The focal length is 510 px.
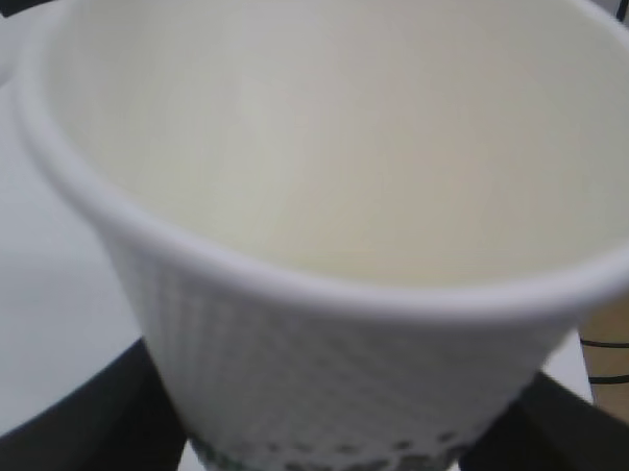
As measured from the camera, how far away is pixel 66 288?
1.185 ft

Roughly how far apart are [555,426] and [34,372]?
320 millimetres

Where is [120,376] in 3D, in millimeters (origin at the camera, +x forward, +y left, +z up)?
(83, 31, -23)

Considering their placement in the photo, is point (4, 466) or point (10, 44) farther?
point (10, 44)

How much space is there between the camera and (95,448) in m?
0.067

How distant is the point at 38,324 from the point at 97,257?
2.48 inches

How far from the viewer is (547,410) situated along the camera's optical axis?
0.246ft

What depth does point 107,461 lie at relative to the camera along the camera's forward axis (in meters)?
0.071

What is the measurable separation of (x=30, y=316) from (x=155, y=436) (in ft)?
0.993

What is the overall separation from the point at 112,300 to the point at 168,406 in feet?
0.937

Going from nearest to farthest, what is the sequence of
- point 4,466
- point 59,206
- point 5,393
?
1. point 4,466
2. point 5,393
3. point 59,206

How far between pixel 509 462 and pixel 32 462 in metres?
0.067

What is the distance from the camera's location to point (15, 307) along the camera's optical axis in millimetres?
348

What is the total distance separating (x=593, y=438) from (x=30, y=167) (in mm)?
492

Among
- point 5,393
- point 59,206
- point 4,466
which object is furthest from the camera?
point 59,206

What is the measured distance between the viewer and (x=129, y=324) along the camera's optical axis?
1.115 ft

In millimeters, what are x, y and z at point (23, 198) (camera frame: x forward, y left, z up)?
(428, 243, 31)

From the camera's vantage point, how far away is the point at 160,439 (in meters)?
0.090

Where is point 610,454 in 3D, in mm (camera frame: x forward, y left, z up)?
(67, -38, -28)

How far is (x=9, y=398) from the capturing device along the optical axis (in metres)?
0.301

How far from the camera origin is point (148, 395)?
0.275ft

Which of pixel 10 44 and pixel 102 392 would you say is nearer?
pixel 102 392
